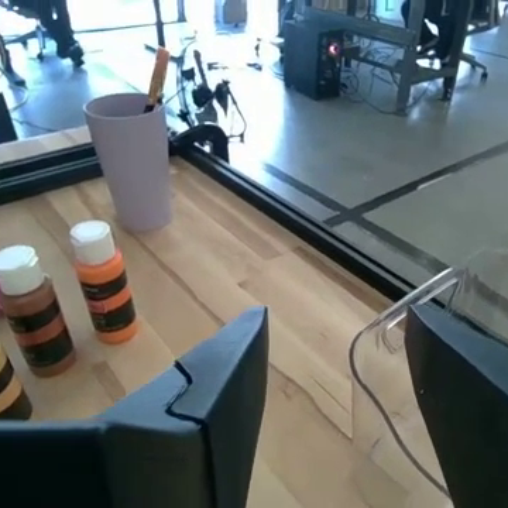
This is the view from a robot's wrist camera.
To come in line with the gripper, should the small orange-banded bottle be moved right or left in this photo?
right
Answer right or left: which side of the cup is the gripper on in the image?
right
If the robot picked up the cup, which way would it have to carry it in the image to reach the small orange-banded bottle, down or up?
down
